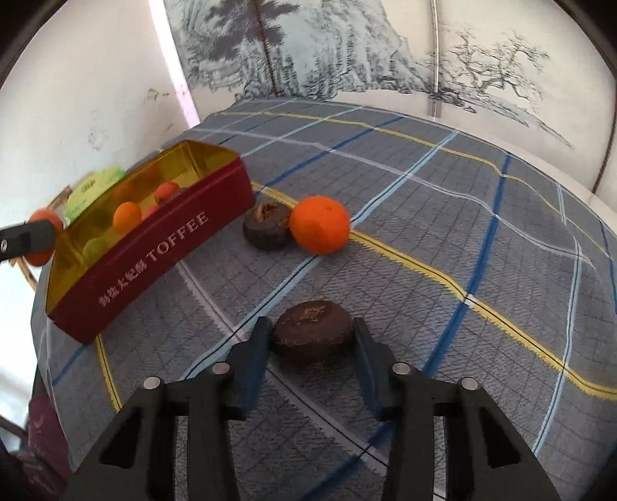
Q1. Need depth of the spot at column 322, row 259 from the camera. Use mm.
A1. 165 mm

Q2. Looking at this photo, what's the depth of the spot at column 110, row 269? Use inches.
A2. 5.3 in

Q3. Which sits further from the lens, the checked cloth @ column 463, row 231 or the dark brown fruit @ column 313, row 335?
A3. The checked cloth

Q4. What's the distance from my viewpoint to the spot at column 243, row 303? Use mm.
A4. 150 mm

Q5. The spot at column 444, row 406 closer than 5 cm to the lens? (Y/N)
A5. N

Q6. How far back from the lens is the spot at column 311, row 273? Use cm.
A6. 15.9 cm

